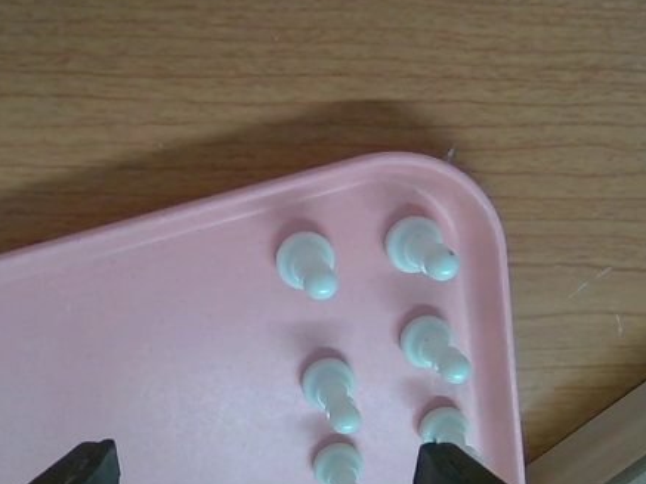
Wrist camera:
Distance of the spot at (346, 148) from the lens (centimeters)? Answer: 15.6cm
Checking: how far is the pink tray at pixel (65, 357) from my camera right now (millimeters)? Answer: 151mm
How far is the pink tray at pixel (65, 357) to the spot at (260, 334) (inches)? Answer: 2.1in
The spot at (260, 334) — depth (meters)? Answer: 0.163m
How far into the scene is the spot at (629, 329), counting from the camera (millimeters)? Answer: 199mm
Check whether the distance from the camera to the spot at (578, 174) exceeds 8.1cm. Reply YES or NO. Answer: YES
